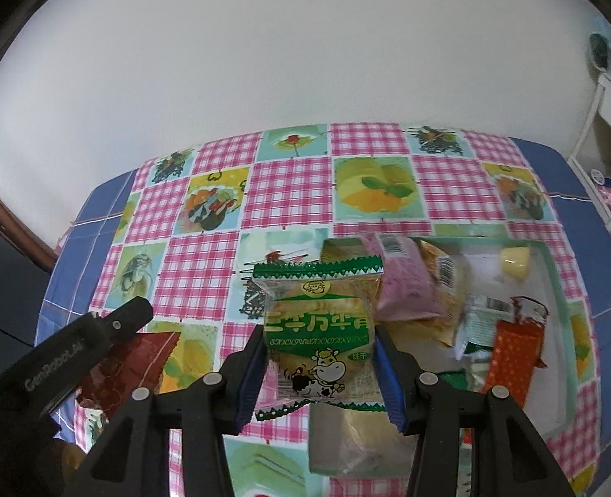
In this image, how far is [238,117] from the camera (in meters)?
0.411

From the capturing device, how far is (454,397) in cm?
5.8

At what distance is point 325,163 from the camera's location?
365 millimetres

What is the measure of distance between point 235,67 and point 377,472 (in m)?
0.555

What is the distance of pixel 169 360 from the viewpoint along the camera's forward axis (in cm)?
25.3

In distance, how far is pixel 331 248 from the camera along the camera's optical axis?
264 mm

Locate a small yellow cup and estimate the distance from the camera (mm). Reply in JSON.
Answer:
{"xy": [515, 259], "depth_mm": 211}

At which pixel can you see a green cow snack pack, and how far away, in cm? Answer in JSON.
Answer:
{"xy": [319, 340], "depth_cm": 10.3}

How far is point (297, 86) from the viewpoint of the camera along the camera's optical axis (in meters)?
0.360

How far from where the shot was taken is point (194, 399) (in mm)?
62

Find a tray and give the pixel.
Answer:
(559, 278)

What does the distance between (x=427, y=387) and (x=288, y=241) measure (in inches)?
10.25

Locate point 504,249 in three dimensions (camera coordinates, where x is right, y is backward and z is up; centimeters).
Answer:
(23.1, -22.8, 0.3)

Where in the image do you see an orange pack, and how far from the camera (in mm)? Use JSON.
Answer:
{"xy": [513, 356], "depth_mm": 155}

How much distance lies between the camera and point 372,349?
10.2 cm

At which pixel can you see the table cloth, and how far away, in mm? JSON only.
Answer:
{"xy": [288, 188], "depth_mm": 352}

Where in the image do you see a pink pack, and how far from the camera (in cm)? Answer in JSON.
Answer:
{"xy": [402, 286], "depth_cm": 17.8}

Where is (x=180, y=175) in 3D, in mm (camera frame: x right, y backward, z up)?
(-235, -418, 140)

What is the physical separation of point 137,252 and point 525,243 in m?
0.569

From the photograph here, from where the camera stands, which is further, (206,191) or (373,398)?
(206,191)

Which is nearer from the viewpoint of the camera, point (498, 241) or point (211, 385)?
point (211, 385)

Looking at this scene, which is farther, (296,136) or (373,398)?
(296,136)

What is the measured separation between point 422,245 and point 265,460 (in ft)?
0.875
